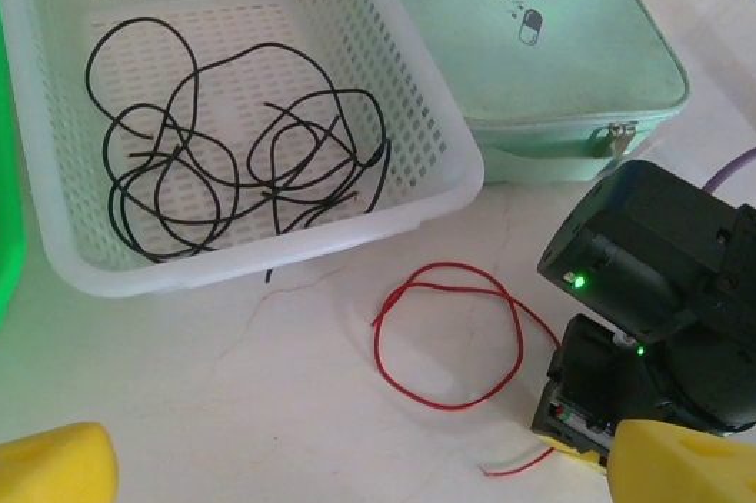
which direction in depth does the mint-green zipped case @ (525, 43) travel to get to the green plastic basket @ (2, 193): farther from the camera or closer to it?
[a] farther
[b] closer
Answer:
b
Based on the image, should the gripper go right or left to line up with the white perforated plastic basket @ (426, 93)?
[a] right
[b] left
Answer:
a
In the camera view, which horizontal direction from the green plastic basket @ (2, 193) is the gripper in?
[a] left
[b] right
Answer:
b
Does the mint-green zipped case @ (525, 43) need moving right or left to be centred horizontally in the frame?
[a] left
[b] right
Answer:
a
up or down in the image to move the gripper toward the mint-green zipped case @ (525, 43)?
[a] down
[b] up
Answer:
b
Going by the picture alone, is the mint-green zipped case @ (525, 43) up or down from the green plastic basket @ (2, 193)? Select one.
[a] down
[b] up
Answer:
b
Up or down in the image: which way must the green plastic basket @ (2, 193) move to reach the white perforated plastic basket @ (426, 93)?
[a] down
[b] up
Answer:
b
